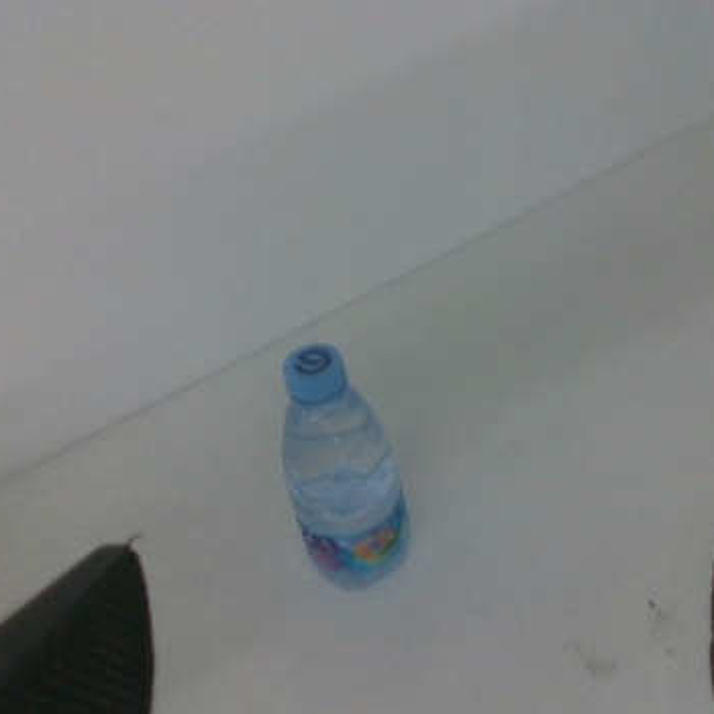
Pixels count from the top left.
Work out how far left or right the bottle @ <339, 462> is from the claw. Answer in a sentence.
The off-center distance of the bottle @ <339, 462> from the gripper centerline is 36 millimeters to the left.
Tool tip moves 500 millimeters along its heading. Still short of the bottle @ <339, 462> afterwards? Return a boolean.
false
